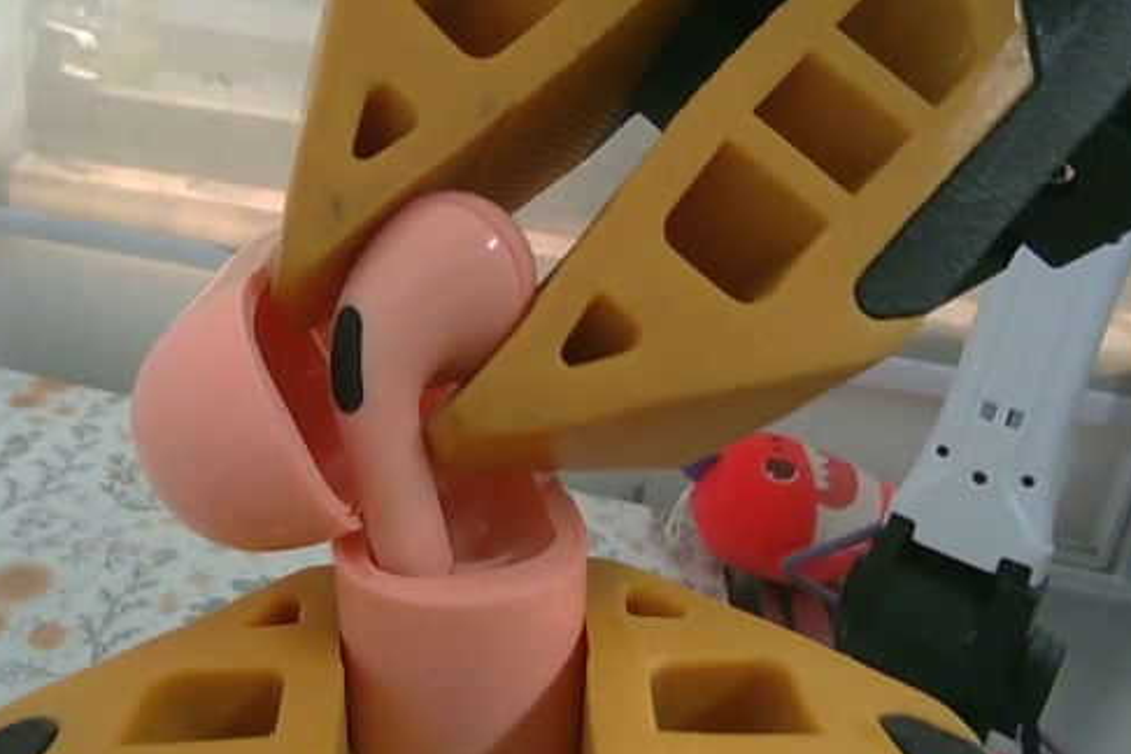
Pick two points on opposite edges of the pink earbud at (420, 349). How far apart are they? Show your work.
True span ≈ 2.7 cm
Opposite edges: (367, 532), (466, 197)
Apparent span = sqrt((466 - 367)^2 + (532 - 197)^2) = 349 px
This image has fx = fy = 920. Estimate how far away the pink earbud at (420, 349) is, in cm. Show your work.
Depth = focal length * true span / apparent span = 920 * 2.7 / 349 = 7.1 cm
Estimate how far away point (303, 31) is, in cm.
78.3
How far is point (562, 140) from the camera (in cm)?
9.2
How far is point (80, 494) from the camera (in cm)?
63.7
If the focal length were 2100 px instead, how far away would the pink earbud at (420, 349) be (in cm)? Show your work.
Depth = focal length * true span / apparent span = 2100 * 2.7 / 349 = 16.2 cm
